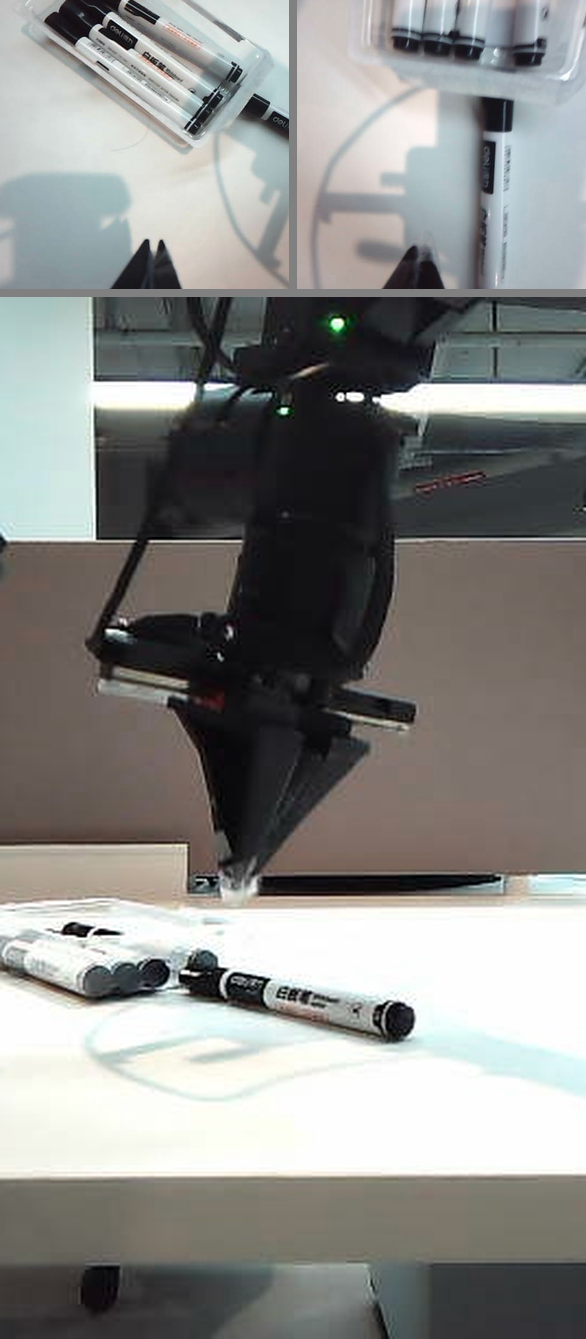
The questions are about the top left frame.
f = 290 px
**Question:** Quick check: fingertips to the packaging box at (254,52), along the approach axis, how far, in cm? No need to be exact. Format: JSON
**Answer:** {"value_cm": 20}

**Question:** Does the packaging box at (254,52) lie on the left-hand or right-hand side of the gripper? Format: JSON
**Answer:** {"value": "right"}

